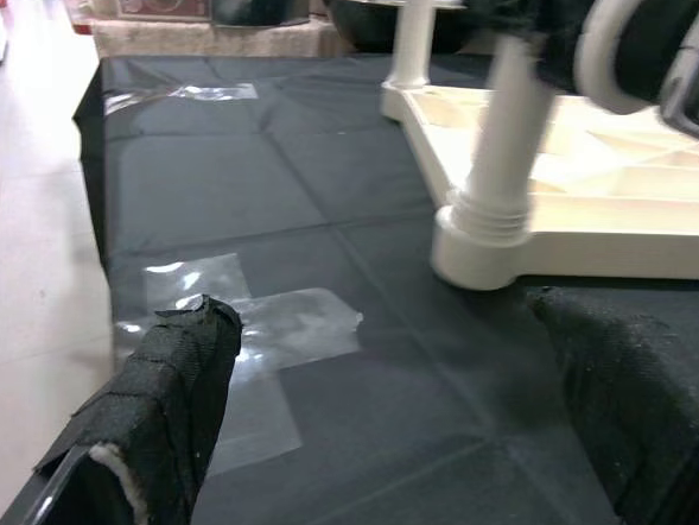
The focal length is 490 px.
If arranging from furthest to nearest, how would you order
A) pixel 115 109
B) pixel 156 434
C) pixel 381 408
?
1. pixel 115 109
2. pixel 381 408
3. pixel 156 434

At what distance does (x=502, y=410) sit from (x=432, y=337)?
0.06m

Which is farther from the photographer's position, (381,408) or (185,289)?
(185,289)

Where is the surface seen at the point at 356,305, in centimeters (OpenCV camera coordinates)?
(0.4, 2.7, 30.2)

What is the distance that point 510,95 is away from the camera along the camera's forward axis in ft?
0.81

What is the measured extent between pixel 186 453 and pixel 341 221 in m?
0.32

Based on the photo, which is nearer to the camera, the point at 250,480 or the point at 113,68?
the point at 250,480

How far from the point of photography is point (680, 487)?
63 millimetres

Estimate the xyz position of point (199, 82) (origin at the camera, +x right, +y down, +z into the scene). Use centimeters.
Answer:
(-20.3, -24.4, 66.4)

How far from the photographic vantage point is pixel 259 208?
39.5 cm

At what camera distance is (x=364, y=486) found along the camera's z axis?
0.21 m

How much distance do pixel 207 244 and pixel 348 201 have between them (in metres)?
0.12

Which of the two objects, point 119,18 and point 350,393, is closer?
point 350,393

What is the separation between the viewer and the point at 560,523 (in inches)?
7.68

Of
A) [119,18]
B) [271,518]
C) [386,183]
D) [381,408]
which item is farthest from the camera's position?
[119,18]

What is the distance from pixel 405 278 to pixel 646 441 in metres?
0.26

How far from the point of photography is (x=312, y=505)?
198mm

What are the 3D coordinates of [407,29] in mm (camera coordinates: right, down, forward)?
(62, -247, 513)

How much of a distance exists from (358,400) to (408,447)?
3.4cm

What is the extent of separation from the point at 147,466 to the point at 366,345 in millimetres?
213

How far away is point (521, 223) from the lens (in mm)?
285

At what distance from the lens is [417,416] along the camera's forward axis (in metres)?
0.24

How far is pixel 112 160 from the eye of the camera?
0.45 meters
